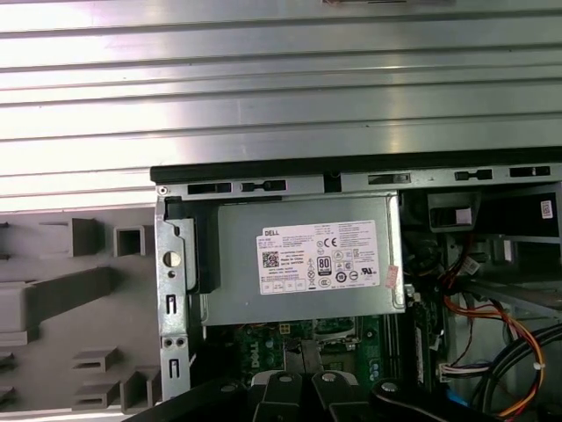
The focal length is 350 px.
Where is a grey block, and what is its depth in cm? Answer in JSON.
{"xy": [94, 360], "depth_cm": 34.5}
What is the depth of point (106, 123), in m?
0.383
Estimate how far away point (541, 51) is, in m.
0.396
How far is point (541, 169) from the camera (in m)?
0.220
